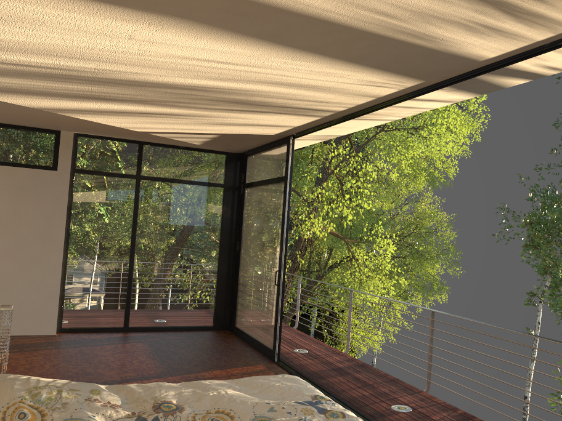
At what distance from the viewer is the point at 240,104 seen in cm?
393

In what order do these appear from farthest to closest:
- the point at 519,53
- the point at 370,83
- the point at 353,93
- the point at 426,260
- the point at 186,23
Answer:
1. the point at 426,260
2. the point at 353,93
3. the point at 370,83
4. the point at 519,53
5. the point at 186,23

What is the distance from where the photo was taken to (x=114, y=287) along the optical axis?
7195mm

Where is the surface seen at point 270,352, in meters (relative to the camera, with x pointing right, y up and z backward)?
(-0.11, -1.58, -6.07)

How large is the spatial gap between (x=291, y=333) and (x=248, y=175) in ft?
7.50

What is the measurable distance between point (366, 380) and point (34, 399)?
3.66m

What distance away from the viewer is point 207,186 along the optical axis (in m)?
7.63

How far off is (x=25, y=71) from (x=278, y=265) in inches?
148

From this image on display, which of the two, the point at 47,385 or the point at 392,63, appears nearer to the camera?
the point at 47,385

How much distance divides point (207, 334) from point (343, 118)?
3.81 metres

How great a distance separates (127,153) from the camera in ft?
23.9

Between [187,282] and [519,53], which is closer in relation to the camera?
[519,53]

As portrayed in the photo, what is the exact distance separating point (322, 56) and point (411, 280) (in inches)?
669

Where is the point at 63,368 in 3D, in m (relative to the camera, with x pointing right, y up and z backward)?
(-2.03, -1.49, -5.33)

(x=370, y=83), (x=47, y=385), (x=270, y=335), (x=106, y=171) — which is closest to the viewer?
(x=47, y=385)

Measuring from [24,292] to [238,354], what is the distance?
2673 mm

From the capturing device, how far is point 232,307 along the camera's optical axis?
25.3ft

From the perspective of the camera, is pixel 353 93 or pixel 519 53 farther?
pixel 353 93

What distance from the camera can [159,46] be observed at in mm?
2415

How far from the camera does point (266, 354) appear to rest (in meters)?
6.20

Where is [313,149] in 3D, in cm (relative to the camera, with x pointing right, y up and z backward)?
(93, 175, -1552)

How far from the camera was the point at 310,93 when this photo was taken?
12.1 ft

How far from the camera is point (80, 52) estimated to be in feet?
8.02
